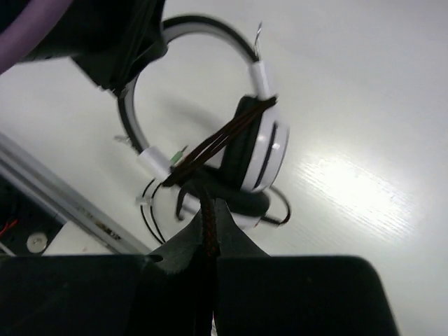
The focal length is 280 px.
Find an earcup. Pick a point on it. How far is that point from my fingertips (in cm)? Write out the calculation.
Where the fingertips would meet: at (215, 205), depth: about 14.9 cm
Earcup: at (253, 204), depth: about 24.7 cm
Forward = object depth - fingertip depth = 24.7 - 14.9 = 9.8 cm
Right of the fingertips: about 3.0 cm
Down from the fingertips: about 1.2 cm
Distance = sqrt(forward^2 + right^2 + down^2) = sqrt(9.8^2 + 3.0^2 + 1.2^2) = 10.3 cm
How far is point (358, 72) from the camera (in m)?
0.40
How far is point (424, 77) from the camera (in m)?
0.39
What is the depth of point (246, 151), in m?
0.24
